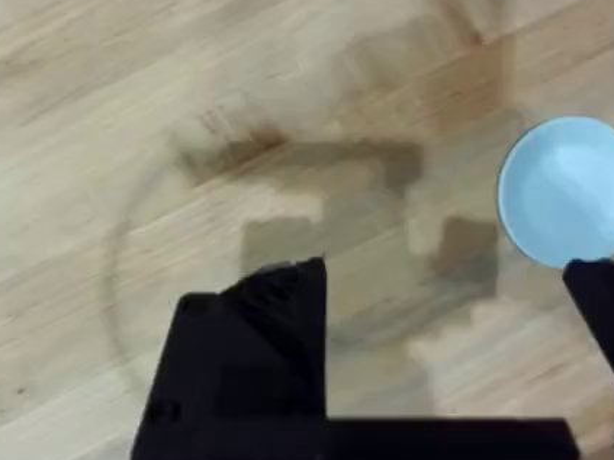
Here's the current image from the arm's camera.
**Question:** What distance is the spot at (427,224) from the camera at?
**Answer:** 0.395 m.

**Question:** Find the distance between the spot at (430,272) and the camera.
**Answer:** 0.397 m.

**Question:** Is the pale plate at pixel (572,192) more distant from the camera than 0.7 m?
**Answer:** No.

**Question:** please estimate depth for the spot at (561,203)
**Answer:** 0.394 m.

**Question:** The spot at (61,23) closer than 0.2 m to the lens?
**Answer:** No.

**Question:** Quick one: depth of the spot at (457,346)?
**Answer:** 0.401 m.

